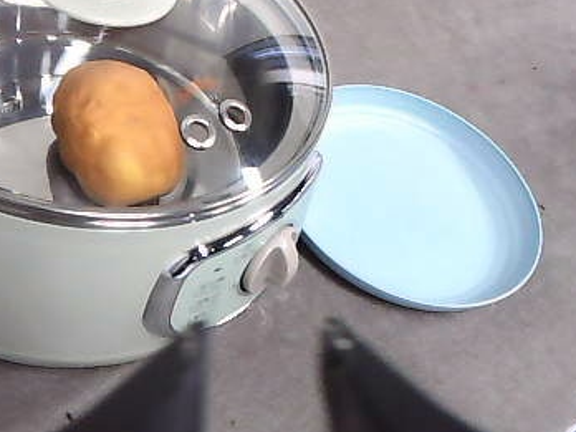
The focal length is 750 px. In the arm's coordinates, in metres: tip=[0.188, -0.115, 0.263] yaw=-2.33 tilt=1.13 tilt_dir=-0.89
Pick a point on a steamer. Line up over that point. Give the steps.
Steamer: at (38, 273)
Spot straight below the gripper: below the picture
Offset right in the picture ~ -0.056 m
Offset up in the picture ~ 0.115 m
Picture right, in the arm's axes = (cos(yaw), sin(yaw)) = (cos(-2.33), sin(-2.33)) = (-0.688, -0.725)
Picture up, in the arm's axes = (-sin(yaw), cos(yaw)) = (0.725, -0.688)
Move = offset right * picture right + offset up * picture up = -0.056 * (-0.688, -0.725) + 0.115 * (0.725, -0.688) = (0.122, -0.039) m
Goal = tip + move = (0.188, -0.115) + (0.122, -0.039) = (0.310, -0.154) m
Length of the move = sqrt(0.122**2 + (-0.039)**2) = 0.128 m
Lined up to begin with (within 0.02 m)? 0.128 >= 0.02, so no
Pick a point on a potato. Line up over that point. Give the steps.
Potato: at (118, 134)
Spot straight below the gripper: below the picture
Offset right in the picture ~ -0.036 m
Offset up in the picture ~ 0.201 m
Picture right, in the arm's axes = (cos(yaw), sin(yaw)) = (cos(-2.33), sin(-2.33)) = (-0.688, -0.725)
Picture up, in the arm's axes = (-sin(yaw), cos(yaw)) = (0.725, -0.688)
Move = offset right * picture right + offset up * picture up = -0.036 * (-0.688, -0.725) + 0.201 * (0.725, -0.688) = (0.170, -0.112) m
Goal = tip + move = (0.188, -0.115) + (0.170, -0.112) = (0.358, -0.227) m
Length of the move = sqrt(0.170**2 + (-0.112)**2) = 0.204 m
Lined up to begin with (within 0.02 m)? 0.204 >= 0.02, so no
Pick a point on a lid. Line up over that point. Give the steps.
Lid: at (81, 10)
Spot straight below the gripper: below the picture
Offset right in the picture ~ -0.059 m
Offset up in the picture ~ 0.207 m
Picture right, in the arm's axes = (cos(yaw), sin(yaw)) = (cos(-2.33), sin(-2.33)) = (-0.688, -0.725)
Picture up, in the arm's axes = (-sin(yaw), cos(yaw)) = (0.725, -0.688)
Move = offset right * picture right + offset up * picture up = -0.059 * (-0.688, -0.725) + 0.207 * (0.725, -0.688) = (0.191, -0.100) m
Goal = tip + move = (0.188, -0.115) + (0.191, -0.100) = (0.379, -0.215) m
Length of the move = sqrt(0.191**2 + (-0.100)**2) = 0.216 m
Lined up to begin with (within 0.02 m)? 0.216 >= 0.02, so no
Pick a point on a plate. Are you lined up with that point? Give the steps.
Plate: at (427, 201)
Spot straight below the gripper: below the picture
Offset right in the picture ~ 0.186 m
Offset up in the picture ~ 0.295 m
Picture right, in the arm's axes = (cos(yaw), sin(yaw)) = (cos(-2.33), sin(-2.33)) = (-0.688, -0.725)
Picture up, in the arm's axes = (-sin(yaw), cos(yaw)) = (0.725, -0.688)
Move = offset right * picture right + offset up * picture up = 0.186 * (-0.688, -0.725) + 0.295 * (0.725, -0.688) = (0.086, -0.338) m
Goal = tip + move = (0.188, -0.115) + (0.086, -0.338) = (0.274, -0.453) m
Length of the move = sqrt(0.086**2 + (-0.338)**2) = 0.349 m
Lined up (within 0.02 m)? 0.349 >= 0.02, so no
